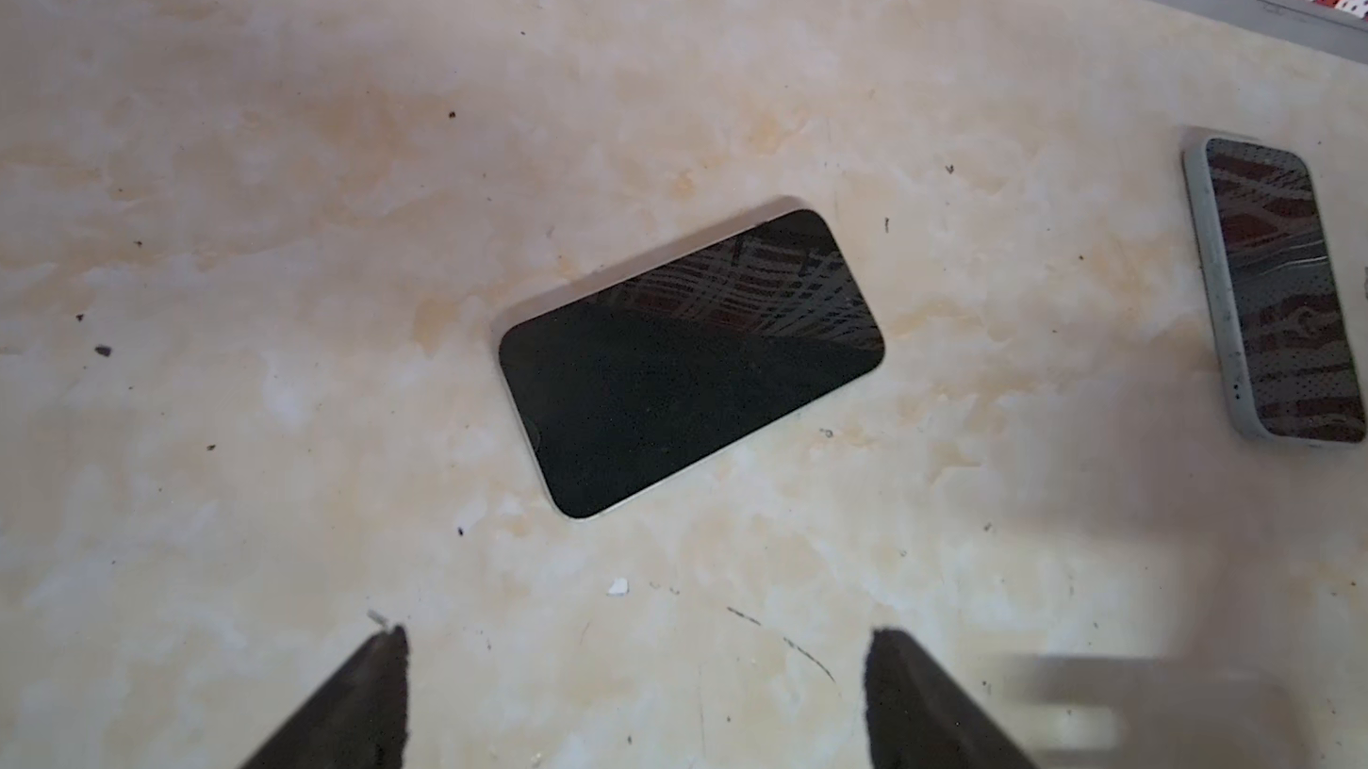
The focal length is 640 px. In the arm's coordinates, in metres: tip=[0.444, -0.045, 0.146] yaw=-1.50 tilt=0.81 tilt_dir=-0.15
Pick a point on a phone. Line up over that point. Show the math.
Phone: pixel (690, 360)
Spot straight below the gripper: (547, 595)
Gap right in the picture ≈ 0.051 m
Gap up in the picture ≈ 0.078 m
Picture right, in the arm's axes = (cos(yaw), sin(yaw)) = (cos(-1.50), sin(-1.50)) = (0.071, -0.997)
Picture up, in the arm's axes = (-sin(yaw), cos(yaw)) = (0.997, 0.071)
Move = gap right × picture right + gap up × picture up = 0.051 × (0.071, -0.997) + 0.078 × (0.997, 0.071) = (0.081, -0.045) m
Goal = tip + move = (0.444, -0.045) + (0.081, -0.045) = (0.525, -0.090) m
Length of the move = √(0.081² + (-0.045)²) = 0.093 m
Lined up before the move (within 0.02 m)? 0.093 ≥ 0.02, so no
